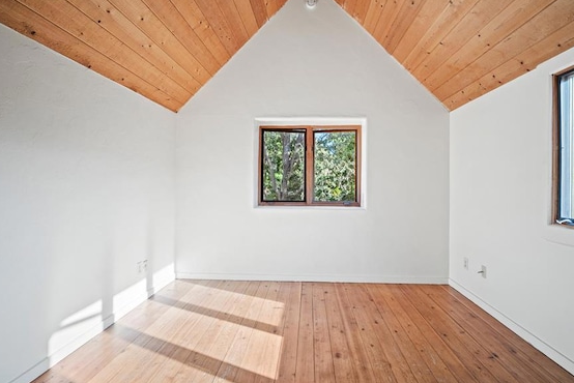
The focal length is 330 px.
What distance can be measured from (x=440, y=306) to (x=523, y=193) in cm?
122

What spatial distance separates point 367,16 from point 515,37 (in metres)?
1.63

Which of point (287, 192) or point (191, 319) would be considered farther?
point (287, 192)

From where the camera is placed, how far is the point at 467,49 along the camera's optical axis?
249cm

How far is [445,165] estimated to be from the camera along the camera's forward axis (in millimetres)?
3540

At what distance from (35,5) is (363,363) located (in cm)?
268

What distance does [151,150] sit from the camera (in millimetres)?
3238

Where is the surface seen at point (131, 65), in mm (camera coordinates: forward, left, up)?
(2592, 1197, 970)

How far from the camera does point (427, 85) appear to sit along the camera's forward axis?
344 centimetres

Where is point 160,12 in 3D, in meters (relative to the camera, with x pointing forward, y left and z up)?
(2.33, 0.88, 1.24)

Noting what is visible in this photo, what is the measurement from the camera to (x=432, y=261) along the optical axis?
3.55 m

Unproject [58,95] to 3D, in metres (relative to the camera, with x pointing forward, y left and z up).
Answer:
(2.08, 1.39, 0.59)

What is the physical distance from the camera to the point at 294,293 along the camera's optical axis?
3.29 m

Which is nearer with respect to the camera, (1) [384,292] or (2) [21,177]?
(2) [21,177]

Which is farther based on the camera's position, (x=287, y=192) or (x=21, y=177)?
(x=287, y=192)

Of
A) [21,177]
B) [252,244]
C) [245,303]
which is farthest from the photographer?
[252,244]

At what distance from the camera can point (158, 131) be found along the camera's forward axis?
11.0 feet

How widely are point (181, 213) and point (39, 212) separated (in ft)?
5.99

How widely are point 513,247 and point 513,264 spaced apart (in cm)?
13

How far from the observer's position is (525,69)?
2.26 m

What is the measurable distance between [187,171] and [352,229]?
197 centimetres

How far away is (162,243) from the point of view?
3467mm

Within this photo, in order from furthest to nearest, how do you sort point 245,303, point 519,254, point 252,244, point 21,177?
1. point 252,244
2. point 245,303
3. point 519,254
4. point 21,177
